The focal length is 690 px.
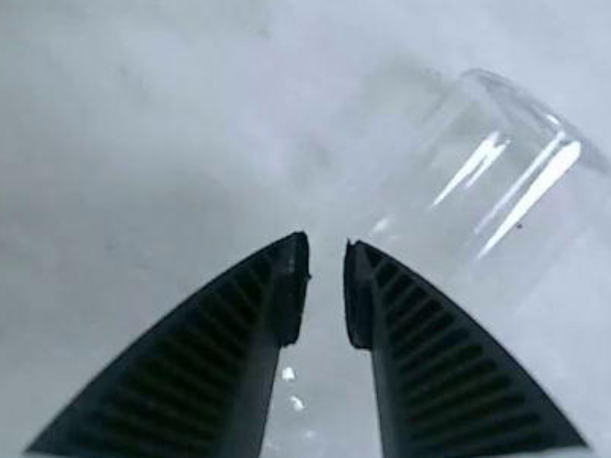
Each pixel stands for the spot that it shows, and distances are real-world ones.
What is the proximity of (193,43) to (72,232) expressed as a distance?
0.057 meters

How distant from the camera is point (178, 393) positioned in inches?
3.84

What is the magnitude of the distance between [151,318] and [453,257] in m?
0.079

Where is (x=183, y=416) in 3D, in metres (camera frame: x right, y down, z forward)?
(-0.016, 0.024, 0.094)

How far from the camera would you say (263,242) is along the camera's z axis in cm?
17.7

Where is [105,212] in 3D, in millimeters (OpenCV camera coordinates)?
(-51, -4, 180)

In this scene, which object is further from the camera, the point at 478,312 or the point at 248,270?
the point at 478,312

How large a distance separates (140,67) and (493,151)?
92 mm

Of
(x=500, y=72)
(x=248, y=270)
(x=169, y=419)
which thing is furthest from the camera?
(x=500, y=72)

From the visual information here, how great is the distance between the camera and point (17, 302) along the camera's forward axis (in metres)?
0.184

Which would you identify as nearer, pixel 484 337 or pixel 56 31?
pixel 484 337

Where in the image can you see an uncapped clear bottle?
[487, 186]

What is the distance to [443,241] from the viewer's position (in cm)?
17.4

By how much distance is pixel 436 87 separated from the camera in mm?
171

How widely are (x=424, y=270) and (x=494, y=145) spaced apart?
3.6cm

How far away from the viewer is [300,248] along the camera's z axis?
0.136 metres

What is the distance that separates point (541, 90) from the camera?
16.9cm

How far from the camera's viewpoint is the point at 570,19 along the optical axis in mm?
167
